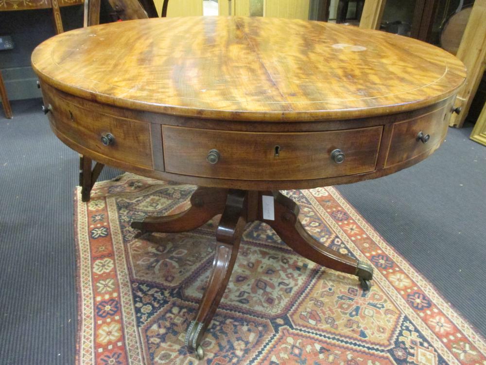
**What depth would a depth sensor at the camera report for the table drawer seen at [269, 153]?
(A) 1.06 meters
(B) 1.85 meters**
A

**Relative to the brass caster wheel seen at [364, 275], how far back does pixel [483, 192] sit?
(A) 0.58 meters
(B) 1.04 meters
(C) 1.84 meters
(D) 3.27 meters**
A

**The circular table top seen at [247, 69] — depth?
(A) 0.55 meters
(B) 5.85 meters
(C) 1.21 meters
(D) 2.66 meters**
C

**So how far is the brass caster wheel seen at [364, 275] from the table drawer seen at [269, 153]?
(A) 0.32 meters
(B) 1.12 meters
(C) 0.49 meters
(D) 0.74 meters**
D

**How much distance lies between the circular table top seen at [247, 69] and pixel [337, 211], point to point?
(A) 0.48 meters
(B) 0.11 meters
(C) 0.23 meters
(D) 1.01 meters**
D

